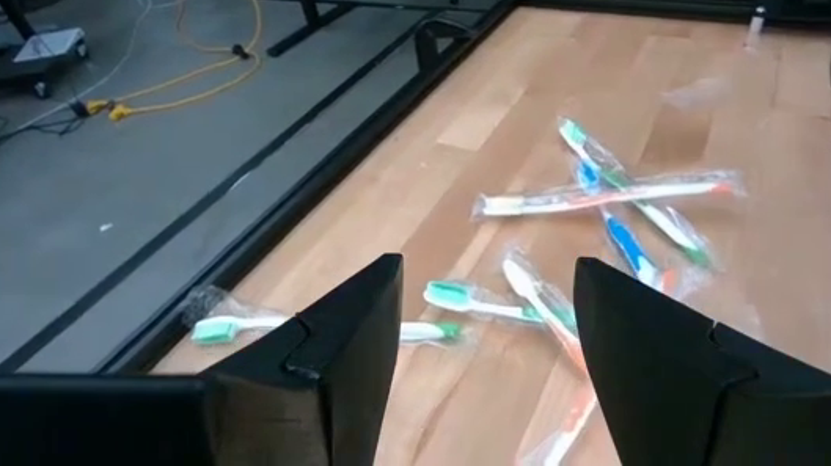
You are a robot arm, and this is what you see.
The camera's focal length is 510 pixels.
How far to the side of the end effector does the toothbrush at (666,220) lie? Tell me briefly.
About 16.0 centimeters right.
how much further does the gripper need to advance to be level with the toothbrush at (666,220)
Tell me briefly.
It's 25.6 centimeters.
